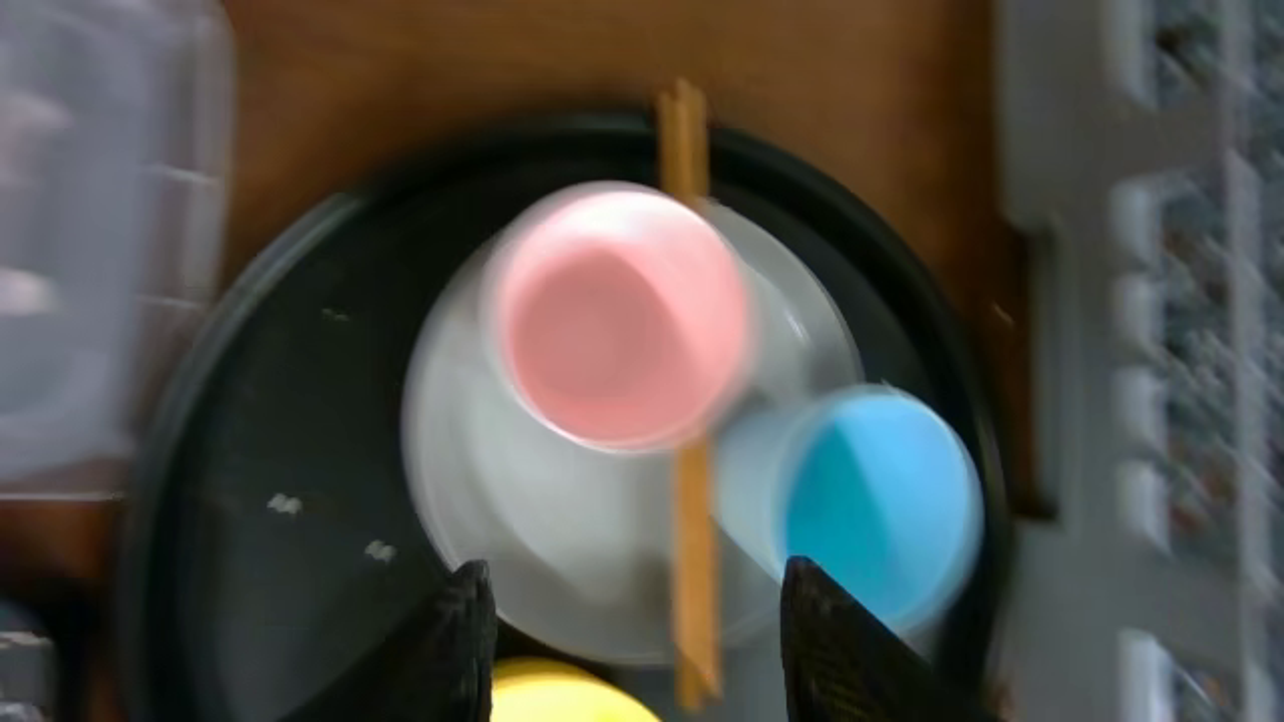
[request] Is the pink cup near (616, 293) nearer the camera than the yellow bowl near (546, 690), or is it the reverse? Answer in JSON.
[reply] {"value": "pink cup"}
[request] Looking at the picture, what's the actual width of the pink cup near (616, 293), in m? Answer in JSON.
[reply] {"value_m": 0.077}
